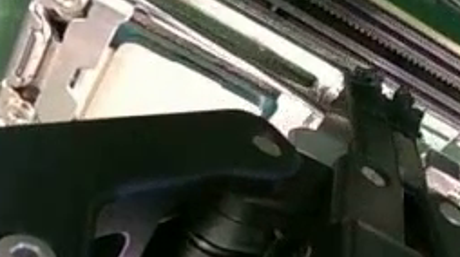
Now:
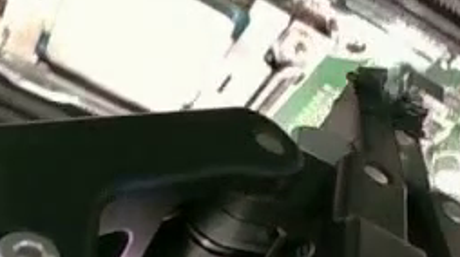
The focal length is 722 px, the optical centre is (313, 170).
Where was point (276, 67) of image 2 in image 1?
hidden
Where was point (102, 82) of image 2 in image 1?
hidden
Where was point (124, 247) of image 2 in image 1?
on the gripper
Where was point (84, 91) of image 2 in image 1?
hidden
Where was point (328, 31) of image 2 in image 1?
hidden
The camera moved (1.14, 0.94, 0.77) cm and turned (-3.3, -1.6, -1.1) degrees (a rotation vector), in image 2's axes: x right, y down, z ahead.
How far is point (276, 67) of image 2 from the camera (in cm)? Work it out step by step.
Match in image 1: hidden, so can't triangulate
Depth ≈ 18.4 cm
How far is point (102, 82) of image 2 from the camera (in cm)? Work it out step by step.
Match in image 1: hidden, so can't triangulate
Depth ≈ 19.3 cm
